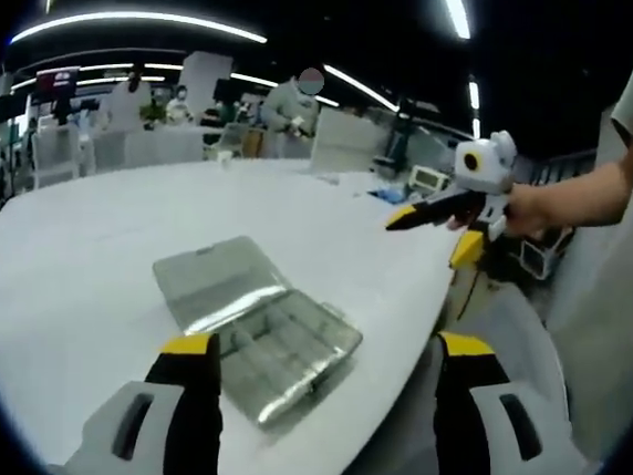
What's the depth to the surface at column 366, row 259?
0.536 meters
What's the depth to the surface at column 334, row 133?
1.247 meters
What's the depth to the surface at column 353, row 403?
0.221 meters
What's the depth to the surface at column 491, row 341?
0.212 meters
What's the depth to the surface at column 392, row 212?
0.932 meters
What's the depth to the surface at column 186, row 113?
2.824 meters
